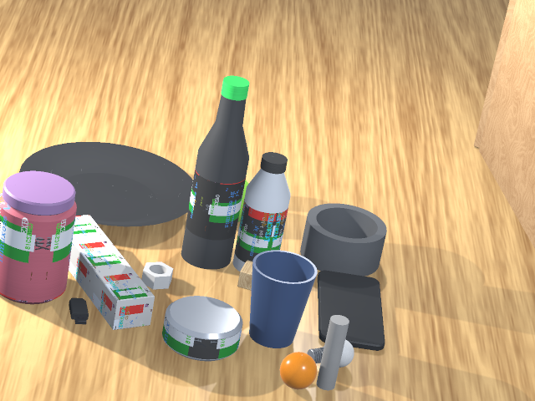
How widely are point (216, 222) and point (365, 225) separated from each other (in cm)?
21.7

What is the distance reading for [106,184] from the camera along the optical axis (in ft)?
7.08

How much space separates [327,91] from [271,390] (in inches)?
32.44

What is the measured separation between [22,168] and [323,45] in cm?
74.0

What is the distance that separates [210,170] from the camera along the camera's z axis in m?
1.96

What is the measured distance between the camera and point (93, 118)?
2.33 m

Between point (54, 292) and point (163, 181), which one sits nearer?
point (54, 292)

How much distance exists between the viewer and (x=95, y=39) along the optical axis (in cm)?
257.6

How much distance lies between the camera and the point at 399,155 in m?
2.39

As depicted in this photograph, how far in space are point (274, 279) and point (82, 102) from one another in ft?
2.07

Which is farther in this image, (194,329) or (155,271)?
(155,271)

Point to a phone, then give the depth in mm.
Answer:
(353, 305), 1986 mm

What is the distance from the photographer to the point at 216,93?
97.48 inches

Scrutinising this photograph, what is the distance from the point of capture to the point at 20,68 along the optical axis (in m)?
2.44

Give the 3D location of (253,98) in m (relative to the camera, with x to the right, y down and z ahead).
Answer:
(-0.020, -0.148, 2.482)

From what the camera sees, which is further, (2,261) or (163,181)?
(163,181)

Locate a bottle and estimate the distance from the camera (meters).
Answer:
[218, 183], 1.967 meters

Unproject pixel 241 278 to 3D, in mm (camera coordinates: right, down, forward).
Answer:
(-31, 91, 1989)

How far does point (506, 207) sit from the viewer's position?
7.551 feet
